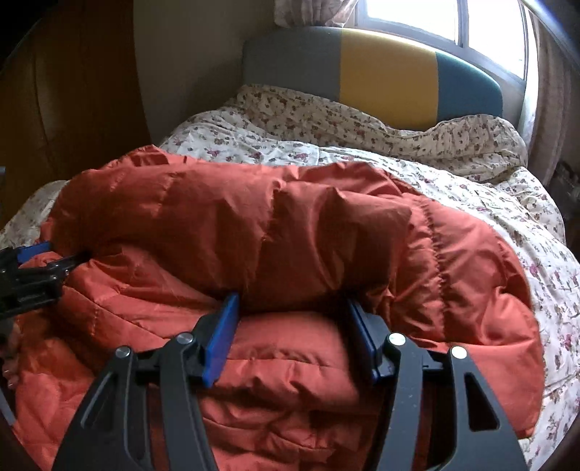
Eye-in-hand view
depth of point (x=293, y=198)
I'd say 112mm.
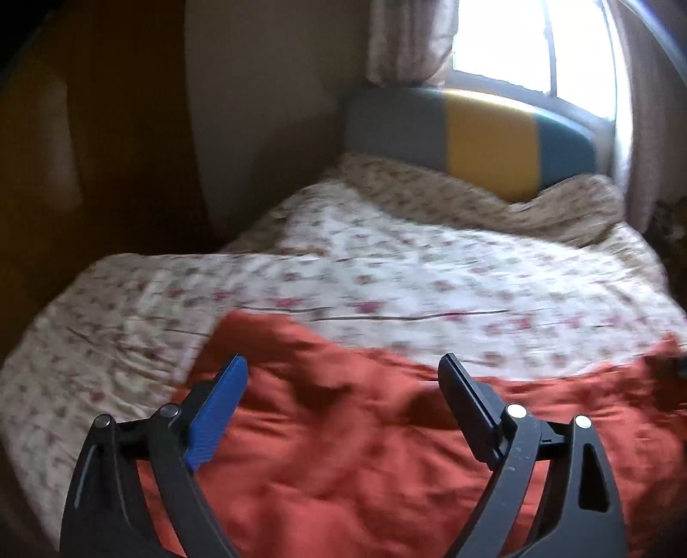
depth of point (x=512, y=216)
I'd say 727mm.
